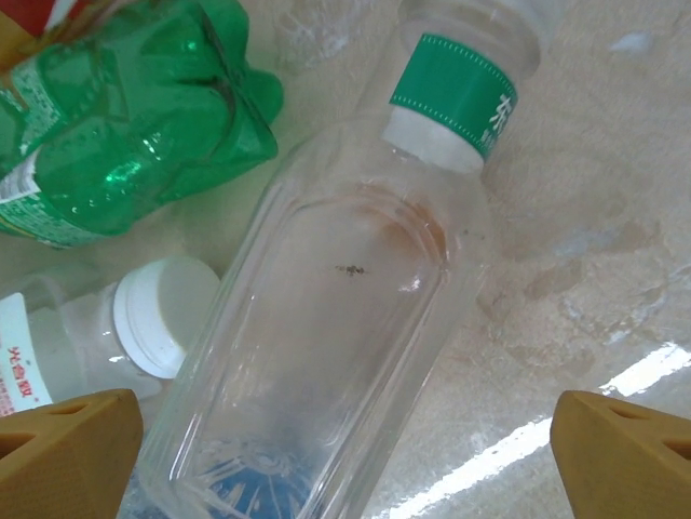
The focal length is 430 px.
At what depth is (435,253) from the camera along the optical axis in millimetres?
97

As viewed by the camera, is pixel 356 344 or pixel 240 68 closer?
pixel 356 344

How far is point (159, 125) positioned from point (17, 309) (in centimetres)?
8.5

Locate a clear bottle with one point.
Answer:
(324,324)

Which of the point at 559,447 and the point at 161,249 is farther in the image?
the point at 161,249

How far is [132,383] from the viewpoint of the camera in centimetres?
14.1

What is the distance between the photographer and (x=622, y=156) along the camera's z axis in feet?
0.422

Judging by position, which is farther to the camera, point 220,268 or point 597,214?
point 220,268

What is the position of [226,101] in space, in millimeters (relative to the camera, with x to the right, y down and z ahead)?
(-32, -43, 118)

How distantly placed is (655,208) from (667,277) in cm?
2.2

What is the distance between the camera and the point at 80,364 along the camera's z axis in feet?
0.457

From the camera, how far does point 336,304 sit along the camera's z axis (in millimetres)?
94

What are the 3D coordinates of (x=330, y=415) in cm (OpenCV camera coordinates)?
(-0.3, 3.7, 10.0)

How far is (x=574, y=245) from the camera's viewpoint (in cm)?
13.5

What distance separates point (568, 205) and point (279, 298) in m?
0.098

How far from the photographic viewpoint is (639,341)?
133 mm

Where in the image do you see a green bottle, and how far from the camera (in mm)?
(119, 119), 118 mm

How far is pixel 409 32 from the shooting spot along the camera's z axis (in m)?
0.102

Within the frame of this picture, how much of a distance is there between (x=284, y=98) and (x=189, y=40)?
0.149ft
